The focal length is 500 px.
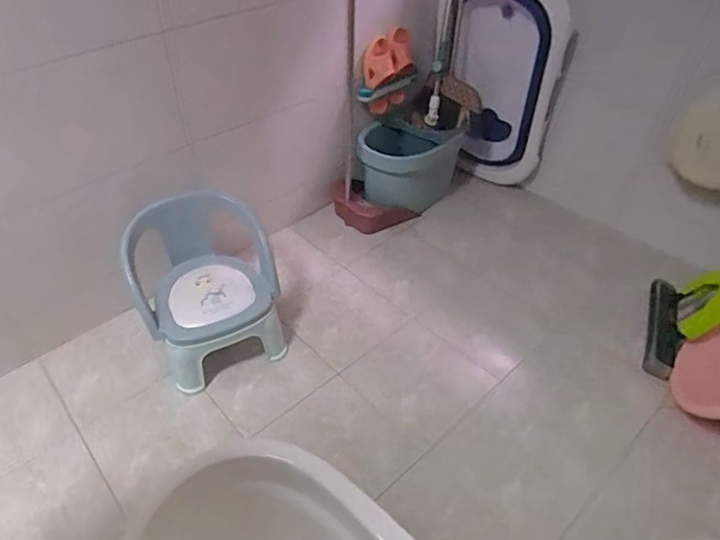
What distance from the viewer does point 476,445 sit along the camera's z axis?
4.155 ft

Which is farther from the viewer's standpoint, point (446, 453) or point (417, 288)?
point (417, 288)

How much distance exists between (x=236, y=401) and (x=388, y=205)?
0.86 metres

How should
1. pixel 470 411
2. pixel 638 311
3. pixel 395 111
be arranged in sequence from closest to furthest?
pixel 470 411 → pixel 638 311 → pixel 395 111

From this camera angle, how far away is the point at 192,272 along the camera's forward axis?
4.399 ft

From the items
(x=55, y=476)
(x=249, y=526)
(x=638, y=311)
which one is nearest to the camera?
(x=249, y=526)

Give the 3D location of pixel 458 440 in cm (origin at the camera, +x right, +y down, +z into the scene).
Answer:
(23.7, 41.6, 126.2)

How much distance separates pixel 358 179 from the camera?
1797 mm

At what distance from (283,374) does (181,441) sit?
0.31m

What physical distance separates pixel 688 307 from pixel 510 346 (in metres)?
0.49

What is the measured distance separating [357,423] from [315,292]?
0.46m

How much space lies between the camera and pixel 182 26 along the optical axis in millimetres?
1236

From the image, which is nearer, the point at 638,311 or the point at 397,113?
the point at 638,311

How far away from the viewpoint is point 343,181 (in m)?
1.78

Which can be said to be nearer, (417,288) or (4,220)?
(4,220)

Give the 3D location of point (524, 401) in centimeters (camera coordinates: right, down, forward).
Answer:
(43.2, 35.0, 139.3)

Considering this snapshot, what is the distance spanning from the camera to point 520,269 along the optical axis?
1.72 metres

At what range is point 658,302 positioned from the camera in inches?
62.95

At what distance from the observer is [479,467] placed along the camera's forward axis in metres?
1.22

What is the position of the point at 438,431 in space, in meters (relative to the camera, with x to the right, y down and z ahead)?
(0.192, 0.399, 1.273)

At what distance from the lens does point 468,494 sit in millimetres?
1160

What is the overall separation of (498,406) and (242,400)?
669 millimetres

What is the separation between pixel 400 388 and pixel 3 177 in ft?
3.70
